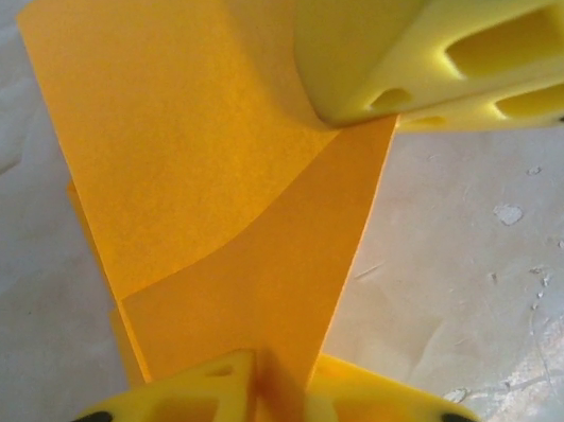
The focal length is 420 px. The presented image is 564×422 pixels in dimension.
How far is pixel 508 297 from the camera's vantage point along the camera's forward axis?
0.118 meters

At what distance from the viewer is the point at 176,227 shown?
119 millimetres

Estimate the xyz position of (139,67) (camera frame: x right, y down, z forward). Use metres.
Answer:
(-0.045, -0.045, 0.131)

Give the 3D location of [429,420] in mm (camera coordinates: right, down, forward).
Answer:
(22, 32, 62)

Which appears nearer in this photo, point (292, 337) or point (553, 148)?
point (292, 337)

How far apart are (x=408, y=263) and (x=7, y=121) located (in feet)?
0.454

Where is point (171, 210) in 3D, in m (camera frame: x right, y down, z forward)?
(-0.032, 0.000, 0.121)

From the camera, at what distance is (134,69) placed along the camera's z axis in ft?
0.430

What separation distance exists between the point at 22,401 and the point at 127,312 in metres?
0.039

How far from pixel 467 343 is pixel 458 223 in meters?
0.034

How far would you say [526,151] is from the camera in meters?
0.129

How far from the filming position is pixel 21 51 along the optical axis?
146 mm

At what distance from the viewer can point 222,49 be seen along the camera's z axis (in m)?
0.123

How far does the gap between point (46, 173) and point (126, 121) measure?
3.3 cm

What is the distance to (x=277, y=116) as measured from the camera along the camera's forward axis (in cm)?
11.5

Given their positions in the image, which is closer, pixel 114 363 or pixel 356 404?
pixel 356 404

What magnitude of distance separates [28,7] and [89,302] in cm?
11.0

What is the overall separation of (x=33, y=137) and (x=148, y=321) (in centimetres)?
7.5

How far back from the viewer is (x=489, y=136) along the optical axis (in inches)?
5.16

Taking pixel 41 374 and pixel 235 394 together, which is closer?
pixel 235 394

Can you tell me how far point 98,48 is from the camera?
13.5cm
